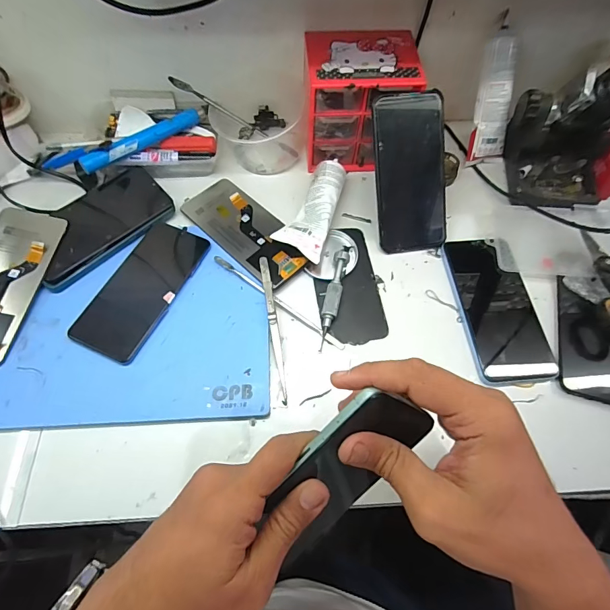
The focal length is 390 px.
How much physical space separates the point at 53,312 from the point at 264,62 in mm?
386

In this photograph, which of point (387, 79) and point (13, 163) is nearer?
point (387, 79)

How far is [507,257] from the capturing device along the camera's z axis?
44.0 cm

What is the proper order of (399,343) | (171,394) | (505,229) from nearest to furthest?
(171,394) → (399,343) → (505,229)

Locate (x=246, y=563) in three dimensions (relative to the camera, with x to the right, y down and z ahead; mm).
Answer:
(-31, 136, 206)

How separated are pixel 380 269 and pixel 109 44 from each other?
412 mm

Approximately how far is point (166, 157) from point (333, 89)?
21.0 centimetres

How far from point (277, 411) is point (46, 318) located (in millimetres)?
248

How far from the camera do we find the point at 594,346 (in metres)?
0.416

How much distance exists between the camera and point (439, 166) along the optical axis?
435 millimetres

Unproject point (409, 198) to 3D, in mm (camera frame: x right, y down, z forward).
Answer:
(117, -120, 440)

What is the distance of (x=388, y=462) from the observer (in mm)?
222

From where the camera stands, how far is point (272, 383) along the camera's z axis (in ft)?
1.227

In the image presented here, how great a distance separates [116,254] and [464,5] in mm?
482

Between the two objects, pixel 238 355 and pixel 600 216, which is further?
pixel 600 216

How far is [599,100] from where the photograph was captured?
402 millimetres

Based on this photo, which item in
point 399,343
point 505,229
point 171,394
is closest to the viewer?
point 171,394

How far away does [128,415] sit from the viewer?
344 millimetres

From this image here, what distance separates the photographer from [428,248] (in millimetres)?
454

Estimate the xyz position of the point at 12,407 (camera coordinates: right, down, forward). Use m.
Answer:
(-0.258, 0.090, 0.345)

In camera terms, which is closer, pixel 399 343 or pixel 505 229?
pixel 399 343

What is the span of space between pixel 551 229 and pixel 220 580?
474mm

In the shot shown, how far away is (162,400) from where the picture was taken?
0.353 meters
